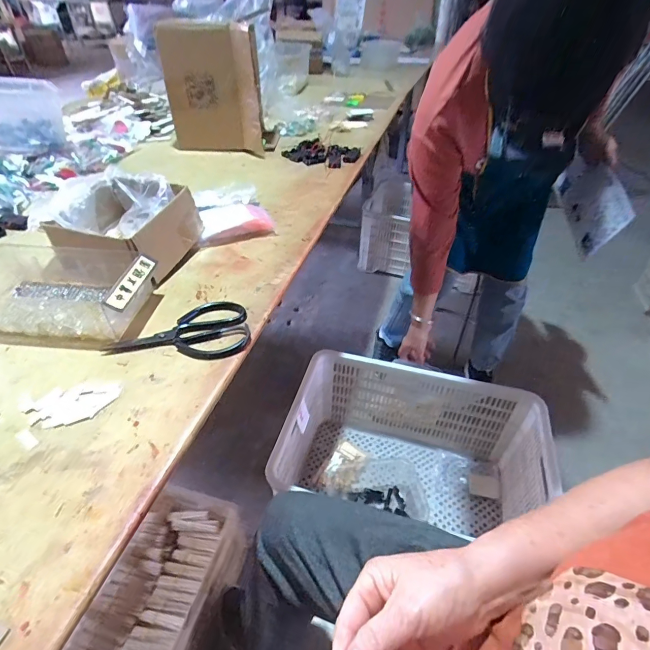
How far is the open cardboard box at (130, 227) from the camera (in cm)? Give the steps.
Edges: (56, 192), (196, 244)
Real size across the view ~ 25.1 cm
Size in pixels = sqrt((196 - 56)**2 + (244 - 192)**2) = 149 px
Focal length ~ 390 px
Distance = focal length * real size / size in pixels = 390 * 25.1 / 149 = 65.7 cm
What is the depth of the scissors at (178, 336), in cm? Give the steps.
Edges: (106, 353), (244, 307)
Real size across the view ~ 20.1 cm
Size in pixels = sqrt((244 - 106)**2 + (353 - 307)**2) = 145 px
Distance = focal length * real size / size in pixels = 390 * 20.1 / 145 = 54.1 cm
